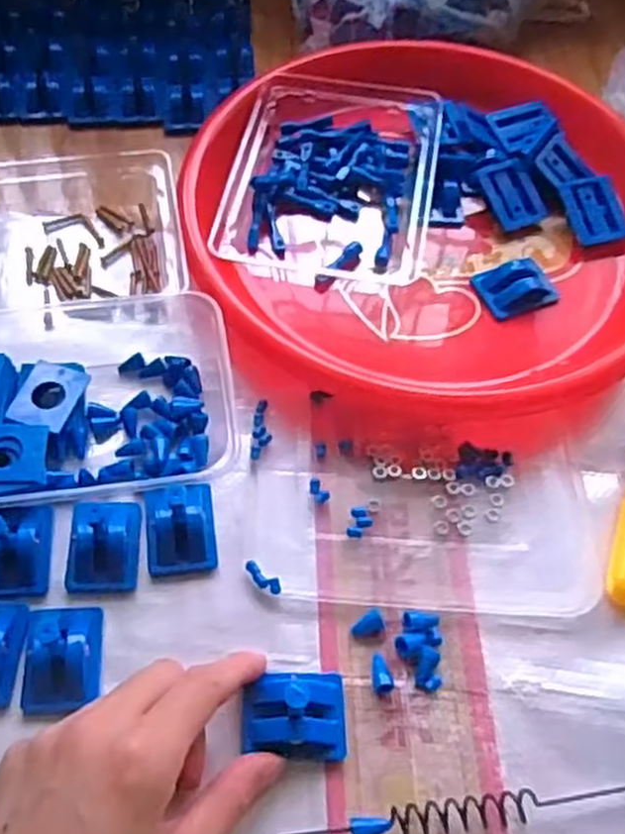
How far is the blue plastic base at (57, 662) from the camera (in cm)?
34.4
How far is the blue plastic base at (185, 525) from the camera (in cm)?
38.2
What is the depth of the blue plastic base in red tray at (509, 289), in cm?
46.0
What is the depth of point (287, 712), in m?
0.33
